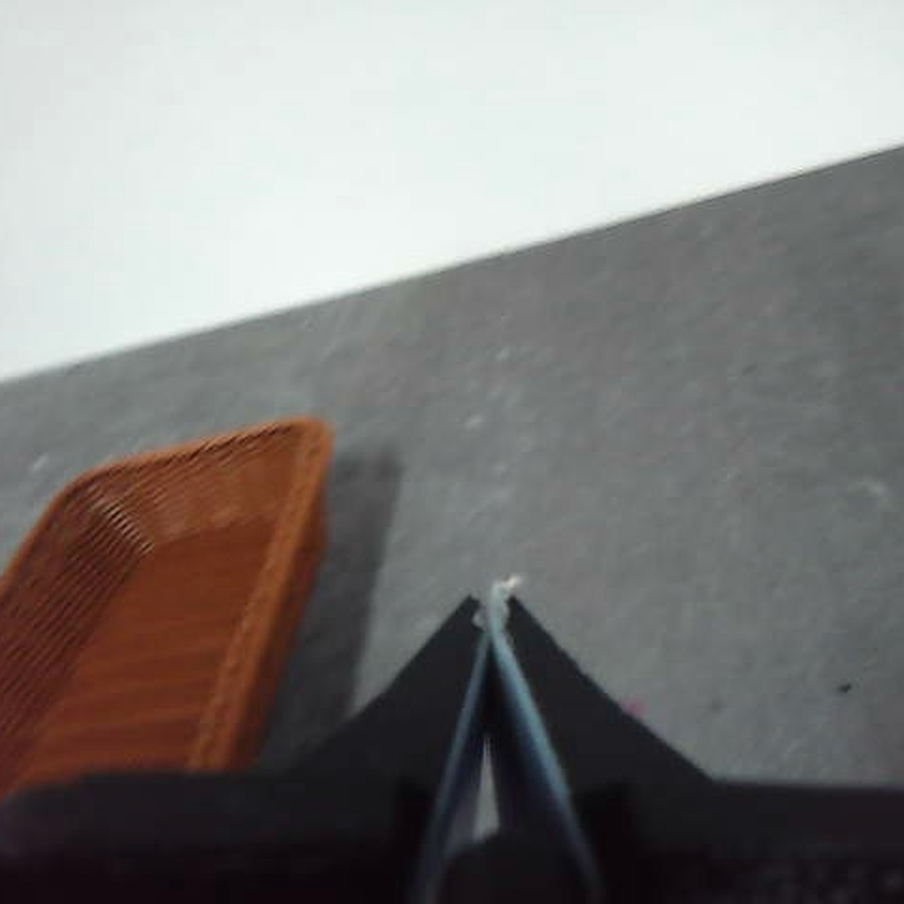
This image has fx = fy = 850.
remaining TCP advance to the woven brown basket at (129, 641) (cm)? Round it.
31 centimeters

How far does the woven brown basket at (129, 641) sit to either side of the jaws (cm)? Round it.
left by 22 centimeters

I'd like to know the vertical offset, gripper frame, from my fingers' line to the woven brown basket at (129, 641). (Unit: cm) Round it.
down by 21 centimeters

